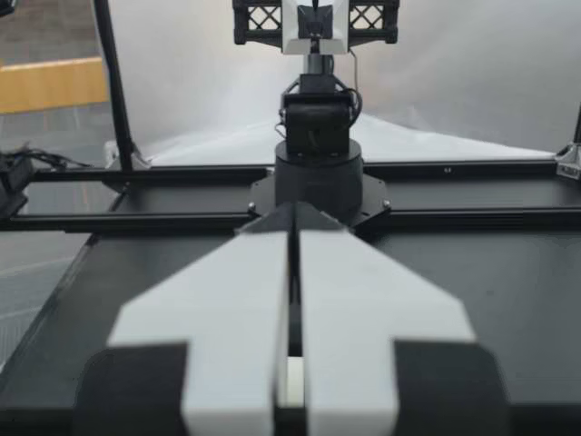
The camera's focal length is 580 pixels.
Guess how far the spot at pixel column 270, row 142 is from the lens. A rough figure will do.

43in

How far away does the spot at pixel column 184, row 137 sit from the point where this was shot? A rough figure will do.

44in

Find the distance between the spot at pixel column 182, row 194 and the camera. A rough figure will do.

36in

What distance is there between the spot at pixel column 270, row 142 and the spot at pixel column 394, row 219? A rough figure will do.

16in

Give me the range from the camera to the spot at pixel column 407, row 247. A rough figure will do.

29in

